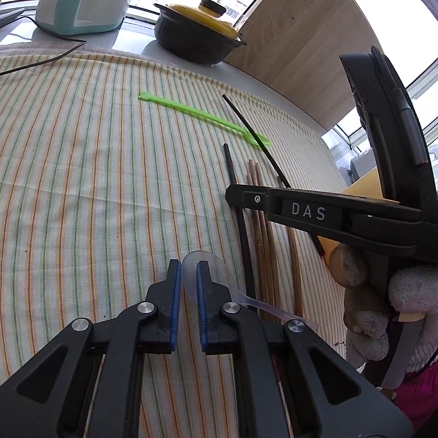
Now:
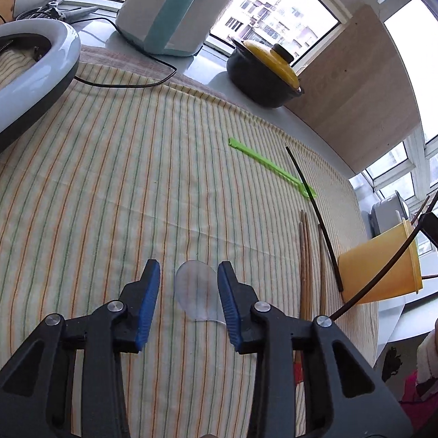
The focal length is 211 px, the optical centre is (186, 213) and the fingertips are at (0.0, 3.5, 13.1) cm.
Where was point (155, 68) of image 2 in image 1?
[65, 47]
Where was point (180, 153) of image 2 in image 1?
[69, 116]
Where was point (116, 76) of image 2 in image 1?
[17, 63]
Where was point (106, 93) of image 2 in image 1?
[5, 80]
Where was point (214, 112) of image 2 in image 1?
[125, 72]
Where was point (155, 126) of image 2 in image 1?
[46, 96]
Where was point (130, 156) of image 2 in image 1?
[12, 131]
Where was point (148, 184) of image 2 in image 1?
[24, 154]
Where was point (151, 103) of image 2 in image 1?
[48, 77]
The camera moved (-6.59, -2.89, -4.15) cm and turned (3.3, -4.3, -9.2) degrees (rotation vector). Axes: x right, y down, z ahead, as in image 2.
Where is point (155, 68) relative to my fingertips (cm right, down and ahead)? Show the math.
Same point in image 1: (65, 47)
Lens distortion: too large to triangulate
Estimated depth ≈ 24.1 cm
Right of the camera ≈ -4.2 cm
Down from the camera ≈ -20.0 cm
From the fingertips = (right, down, depth) - fingertips = (-4.2, -20.0, 24.1) - (0.0, 3.5, 13.1) = (-4.2, -23.5, 11.0) cm
Would the fingertips close on that exact spot? no
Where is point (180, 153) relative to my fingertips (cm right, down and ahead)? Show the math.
Same point in image 1: (69, 116)
Lens distortion: too large to triangulate
Estimated depth ≈ 19.1 cm
Right of the camera = (x - centre x) · depth / focal length = (180 - 186) · 19.1 / 211 = -0.5 cm
Down from the camera = (y - centre y) · depth / focal length = (153 - 213) · 19.1 / 211 = -5.4 cm
From the fingertips = (right, down, depth) - fingertips = (-0.5, -5.4, 19.1) - (0.0, 3.5, 13.1) = (-0.5, -8.9, 6.0) cm
Would the fingertips close on that exact spot? no
